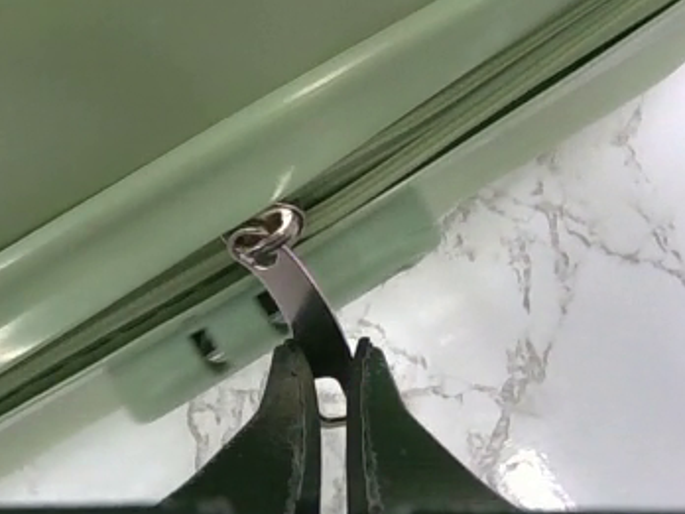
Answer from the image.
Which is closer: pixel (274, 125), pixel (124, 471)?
pixel (274, 125)
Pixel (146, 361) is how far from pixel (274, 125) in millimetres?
56
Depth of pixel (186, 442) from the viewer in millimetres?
247
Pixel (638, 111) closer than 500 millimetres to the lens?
yes
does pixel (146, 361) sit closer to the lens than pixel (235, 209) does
no
